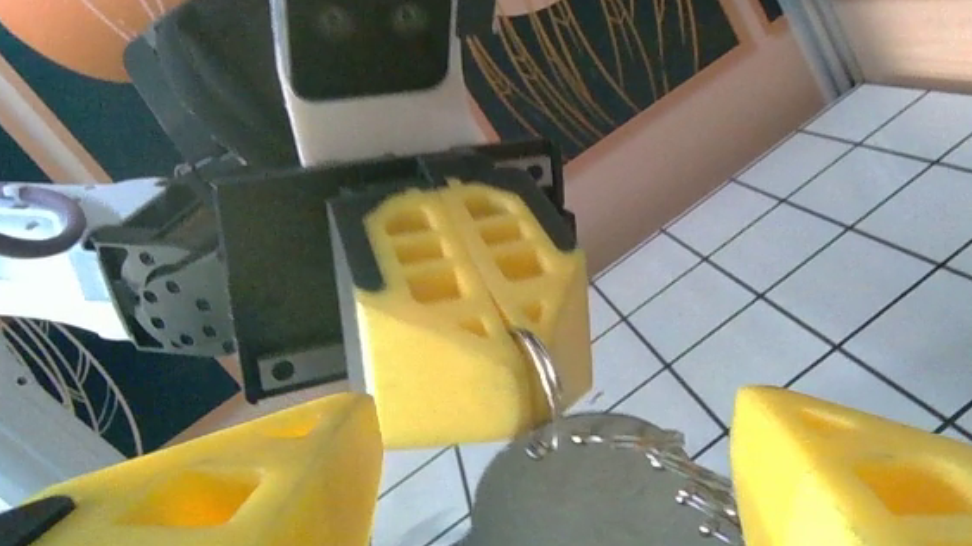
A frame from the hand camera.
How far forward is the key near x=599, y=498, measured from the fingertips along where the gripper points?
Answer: about 1.1 cm
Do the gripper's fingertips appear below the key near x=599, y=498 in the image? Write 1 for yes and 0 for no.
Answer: 0
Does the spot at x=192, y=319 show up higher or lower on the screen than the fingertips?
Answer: higher
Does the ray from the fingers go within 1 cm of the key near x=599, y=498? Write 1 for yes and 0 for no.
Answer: 0
